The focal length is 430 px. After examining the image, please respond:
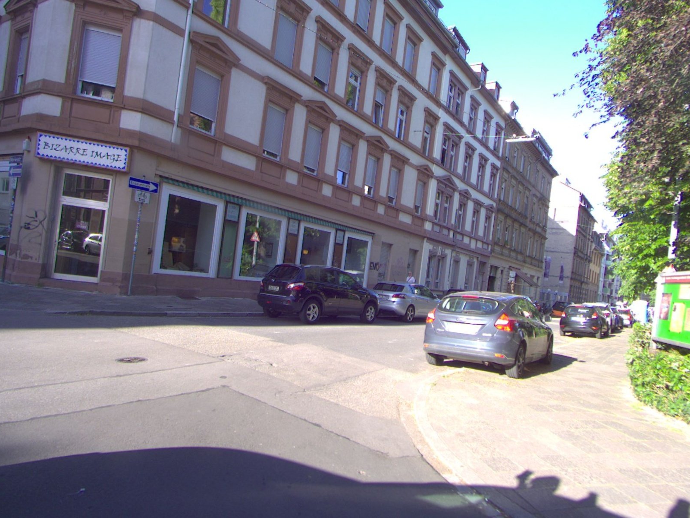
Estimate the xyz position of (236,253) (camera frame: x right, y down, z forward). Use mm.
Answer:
(-3703, -169, 14871)

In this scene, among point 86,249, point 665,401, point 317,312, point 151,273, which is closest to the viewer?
point 665,401

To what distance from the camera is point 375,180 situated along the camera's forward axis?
21133 mm

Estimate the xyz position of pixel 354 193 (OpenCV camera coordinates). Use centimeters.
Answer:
(46, -288, 1958)

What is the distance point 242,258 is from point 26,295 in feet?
20.2

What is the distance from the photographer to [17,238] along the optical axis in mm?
11834

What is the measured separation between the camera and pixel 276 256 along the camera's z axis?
1634 centimetres

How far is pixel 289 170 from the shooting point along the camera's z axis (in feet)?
54.1

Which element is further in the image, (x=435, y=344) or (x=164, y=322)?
(x=164, y=322)

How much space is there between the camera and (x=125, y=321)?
28.7 ft

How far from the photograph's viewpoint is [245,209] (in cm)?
1503

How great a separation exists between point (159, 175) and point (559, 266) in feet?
200

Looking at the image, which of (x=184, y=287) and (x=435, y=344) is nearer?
(x=435, y=344)

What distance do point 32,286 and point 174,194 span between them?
4.23 metres

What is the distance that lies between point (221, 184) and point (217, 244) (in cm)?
189

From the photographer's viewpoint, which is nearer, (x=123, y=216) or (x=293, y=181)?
(x=123, y=216)

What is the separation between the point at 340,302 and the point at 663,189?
27.8 feet

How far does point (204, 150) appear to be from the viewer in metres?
13.6

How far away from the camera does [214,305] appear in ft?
41.8

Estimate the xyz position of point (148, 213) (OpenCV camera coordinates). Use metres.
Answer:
(-5.54, -1.24, 12.41)

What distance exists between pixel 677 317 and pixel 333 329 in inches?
286

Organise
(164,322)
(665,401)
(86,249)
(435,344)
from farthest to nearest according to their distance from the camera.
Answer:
(86,249) → (164,322) → (435,344) → (665,401)

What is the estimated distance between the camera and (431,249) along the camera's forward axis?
25.8 metres
